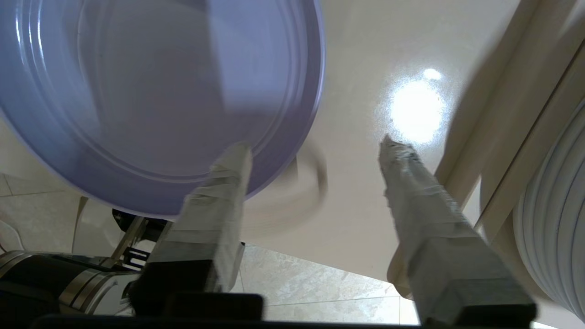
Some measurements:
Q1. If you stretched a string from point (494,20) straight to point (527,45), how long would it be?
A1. Approximately 2.5 centimetres

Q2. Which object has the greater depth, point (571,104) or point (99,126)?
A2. Point (99,126)

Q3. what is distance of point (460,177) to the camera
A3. Approximately 18.6 centimetres

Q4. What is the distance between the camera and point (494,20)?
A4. Approximately 17.2 centimetres

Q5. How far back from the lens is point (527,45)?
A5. Approximately 16.1 centimetres

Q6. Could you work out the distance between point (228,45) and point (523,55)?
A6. Approximately 17.0 centimetres

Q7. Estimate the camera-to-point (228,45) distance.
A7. Approximately 18.1 centimetres

